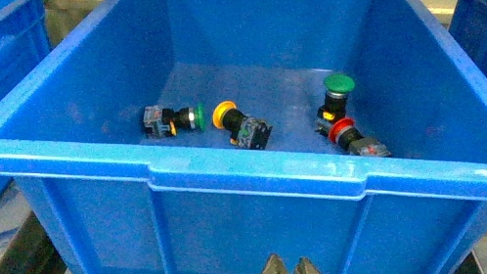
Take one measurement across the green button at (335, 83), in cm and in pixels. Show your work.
Actual size ≈ 4.0 cm
Edges: (324, 83), (354, 83)
Size in the image = 354 − 324 = 30 px
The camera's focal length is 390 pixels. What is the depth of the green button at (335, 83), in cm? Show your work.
Depth = focal length × actual size / size in the image = 390 × 4.0 / 30 = 52.0 cm
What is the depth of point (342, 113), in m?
0.529
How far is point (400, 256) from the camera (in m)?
0.283
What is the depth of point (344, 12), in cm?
61.7
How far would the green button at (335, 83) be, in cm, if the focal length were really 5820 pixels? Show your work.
Depth = focal length × actual size / size in the image = 5820 × 4.0 / 30 = 776.0 cm
